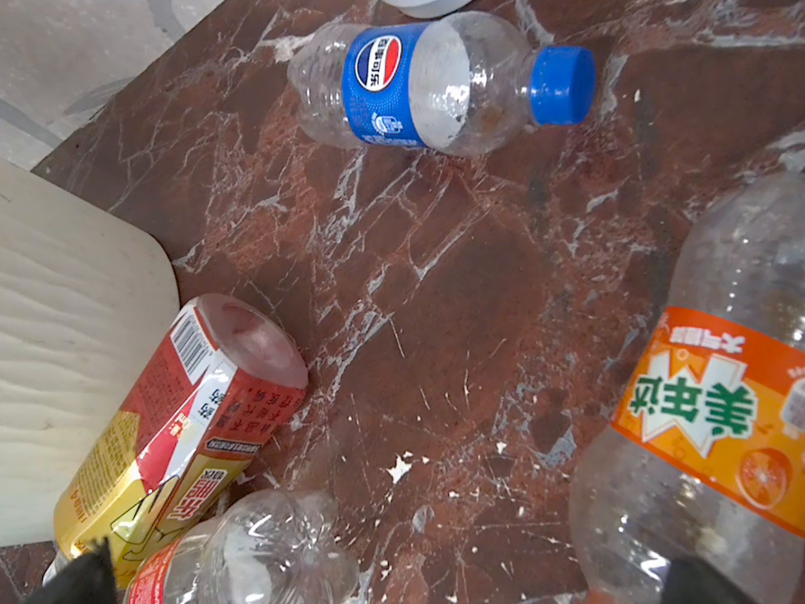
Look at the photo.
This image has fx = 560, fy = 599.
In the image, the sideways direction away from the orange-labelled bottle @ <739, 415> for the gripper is left.
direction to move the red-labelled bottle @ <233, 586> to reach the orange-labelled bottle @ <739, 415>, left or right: right
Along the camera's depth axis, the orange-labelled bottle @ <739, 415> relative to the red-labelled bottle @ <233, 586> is closer.
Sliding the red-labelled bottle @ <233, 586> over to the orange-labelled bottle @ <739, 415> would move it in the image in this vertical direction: up.
